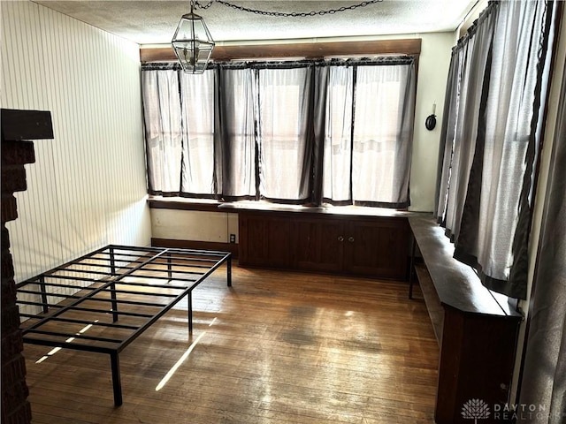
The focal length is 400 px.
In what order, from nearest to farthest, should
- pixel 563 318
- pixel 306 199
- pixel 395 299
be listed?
pixel 563 318
pixel 395 299
pixel 306 199

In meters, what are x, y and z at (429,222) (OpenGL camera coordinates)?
(1.47, -0.10, -3.97)

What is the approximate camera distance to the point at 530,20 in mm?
1833

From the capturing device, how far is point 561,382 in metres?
1.30

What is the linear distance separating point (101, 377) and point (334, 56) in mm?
3753

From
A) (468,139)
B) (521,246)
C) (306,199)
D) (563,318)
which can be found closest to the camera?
(563,318)

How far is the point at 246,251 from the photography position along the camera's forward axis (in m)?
4.69

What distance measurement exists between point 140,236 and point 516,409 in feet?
14.1

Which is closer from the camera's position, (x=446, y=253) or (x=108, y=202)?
(x=446, y=253)

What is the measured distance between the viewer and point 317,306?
144 inches

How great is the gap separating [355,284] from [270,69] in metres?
2.58

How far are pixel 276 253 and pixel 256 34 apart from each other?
8.04ft

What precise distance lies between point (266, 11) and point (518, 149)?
2.52 meters

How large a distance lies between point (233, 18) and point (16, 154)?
327cm

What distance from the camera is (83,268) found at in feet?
13.2

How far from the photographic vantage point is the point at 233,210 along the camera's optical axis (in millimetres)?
4590

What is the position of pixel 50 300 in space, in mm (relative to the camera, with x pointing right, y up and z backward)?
(-2121, -812, -3615)

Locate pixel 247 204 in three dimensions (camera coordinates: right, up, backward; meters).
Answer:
(-0.43, 0.09, -4.74)

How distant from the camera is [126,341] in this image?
7.52 ft

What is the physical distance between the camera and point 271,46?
4.50 m

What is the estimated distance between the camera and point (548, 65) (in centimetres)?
175

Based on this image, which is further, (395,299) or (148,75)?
(148,75)

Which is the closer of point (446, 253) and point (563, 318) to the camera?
point (563, 318)
